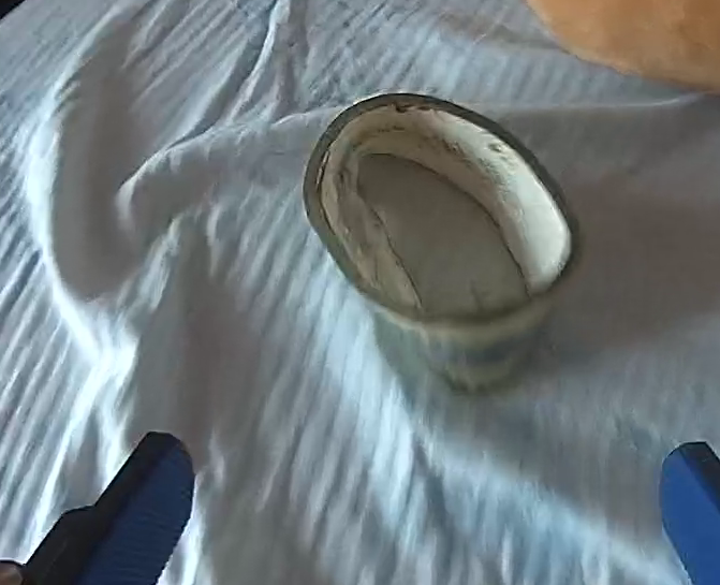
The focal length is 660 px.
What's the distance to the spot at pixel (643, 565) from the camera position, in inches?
About 7.9 in from the camera.
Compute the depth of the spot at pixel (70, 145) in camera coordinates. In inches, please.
Depth: 10.9 in.
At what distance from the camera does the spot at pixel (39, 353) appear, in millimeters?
The camera is 247 mm from the spot at pixel (39, 353).
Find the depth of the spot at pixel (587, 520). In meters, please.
Roughly 0.207 m from the viewpoint.
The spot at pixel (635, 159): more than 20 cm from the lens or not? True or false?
True
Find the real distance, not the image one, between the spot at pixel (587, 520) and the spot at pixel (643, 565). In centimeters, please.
I get 2.7 cm.
